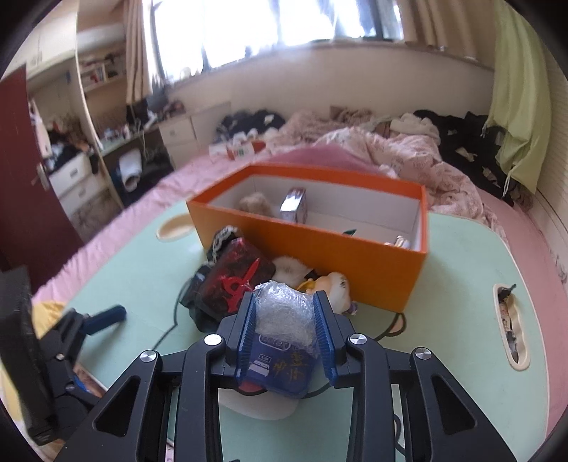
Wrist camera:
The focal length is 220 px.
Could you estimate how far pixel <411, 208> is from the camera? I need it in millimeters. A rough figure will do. Approximately 216 millimeters.
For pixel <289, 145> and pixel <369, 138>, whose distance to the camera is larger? Farther: pixel <289, 145>
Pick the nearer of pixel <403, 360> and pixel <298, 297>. Should be pixel <403, 360>.
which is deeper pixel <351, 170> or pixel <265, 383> I'd go with pixel <351, 170>.
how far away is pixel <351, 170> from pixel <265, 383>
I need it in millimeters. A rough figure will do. 335 millimeters or so.
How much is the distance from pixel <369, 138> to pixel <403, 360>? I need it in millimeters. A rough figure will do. Close to 671 millimeters.
